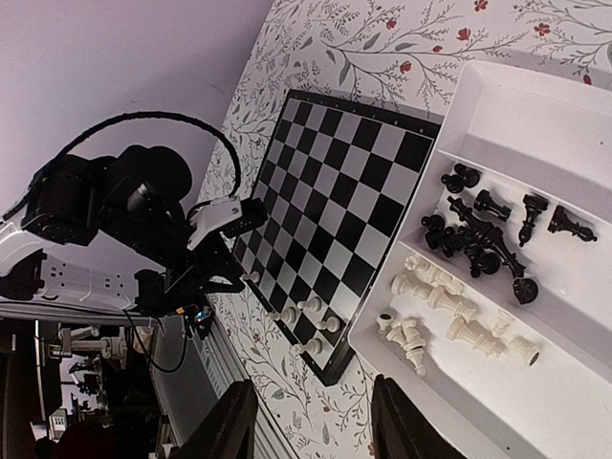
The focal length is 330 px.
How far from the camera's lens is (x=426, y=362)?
25.1cm

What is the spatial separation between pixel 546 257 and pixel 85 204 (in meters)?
0.40

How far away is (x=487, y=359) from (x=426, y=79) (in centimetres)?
25.9

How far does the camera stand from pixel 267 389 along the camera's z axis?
427 mm

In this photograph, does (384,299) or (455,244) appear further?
(384,299)

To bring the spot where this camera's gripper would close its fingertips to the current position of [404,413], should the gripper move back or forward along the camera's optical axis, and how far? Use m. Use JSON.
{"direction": "back", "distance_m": 0.023}

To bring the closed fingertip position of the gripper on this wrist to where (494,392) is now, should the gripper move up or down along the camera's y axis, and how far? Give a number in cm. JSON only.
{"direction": "down", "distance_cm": 7.4}

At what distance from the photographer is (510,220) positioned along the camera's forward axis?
8.35 inches

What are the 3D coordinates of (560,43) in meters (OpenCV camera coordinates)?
(0.205, -0.149, 0.179)

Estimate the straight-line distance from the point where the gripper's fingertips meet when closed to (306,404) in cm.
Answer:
31.4

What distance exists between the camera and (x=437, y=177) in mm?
250

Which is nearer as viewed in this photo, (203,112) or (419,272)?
(419,272)

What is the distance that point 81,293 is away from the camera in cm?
45.0

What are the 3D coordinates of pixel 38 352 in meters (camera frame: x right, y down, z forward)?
(-0.826, 0.383, 0.714)

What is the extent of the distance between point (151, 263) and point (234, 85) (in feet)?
1.68

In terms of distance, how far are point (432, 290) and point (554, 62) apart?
0.717 ft

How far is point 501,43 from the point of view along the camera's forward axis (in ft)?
0.73

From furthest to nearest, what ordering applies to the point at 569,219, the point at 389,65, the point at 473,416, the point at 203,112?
the point at 203,112 > the point at 389,65 > the point at 473,416 > the point at 569,219

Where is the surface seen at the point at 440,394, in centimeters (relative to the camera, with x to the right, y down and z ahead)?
(11.2, 14.0, 23.5)

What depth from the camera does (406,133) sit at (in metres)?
0.28

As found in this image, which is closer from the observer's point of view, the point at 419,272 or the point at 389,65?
the point at 419,272

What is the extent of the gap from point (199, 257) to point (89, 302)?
0.31 meters

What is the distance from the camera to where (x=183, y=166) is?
0.981ft

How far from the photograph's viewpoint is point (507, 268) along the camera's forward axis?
0.21 meters

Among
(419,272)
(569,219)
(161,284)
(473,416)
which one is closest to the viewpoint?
(569,219)

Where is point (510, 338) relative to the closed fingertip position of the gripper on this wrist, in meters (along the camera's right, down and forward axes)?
(0.148, 0.029, 0.106)

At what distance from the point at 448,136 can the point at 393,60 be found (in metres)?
0.14
